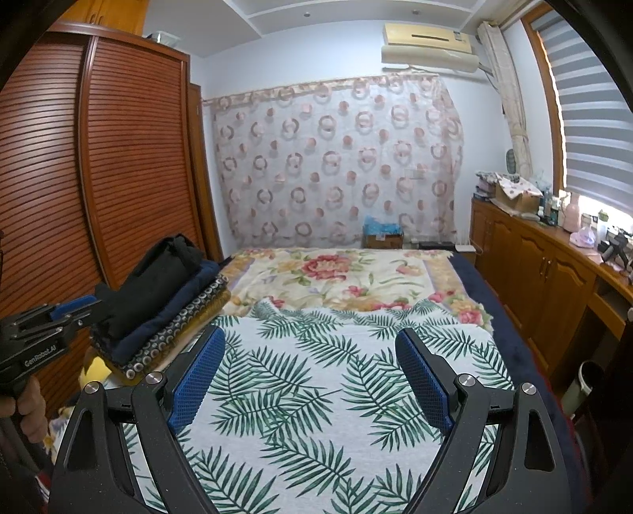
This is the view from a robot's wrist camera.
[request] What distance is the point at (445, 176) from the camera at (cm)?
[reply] The point at (445, 176) sits about 172.0 cm away.
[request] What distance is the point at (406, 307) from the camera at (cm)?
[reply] The point at (406, 307) sits about 89.3 cm away.
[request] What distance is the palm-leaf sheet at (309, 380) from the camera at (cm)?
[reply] The palm-leaf sheet at (309, 380) sits about 31.7 cm away.
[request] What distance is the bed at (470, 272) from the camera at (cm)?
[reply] The bed at (470, 272) sits about 108.1 cm away.
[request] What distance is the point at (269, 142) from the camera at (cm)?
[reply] The point at (269, 142) sits about 192.2 cm away.
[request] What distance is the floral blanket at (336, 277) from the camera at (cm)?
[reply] The floral blanket at (336, 277) sits about 118.9 cm away.
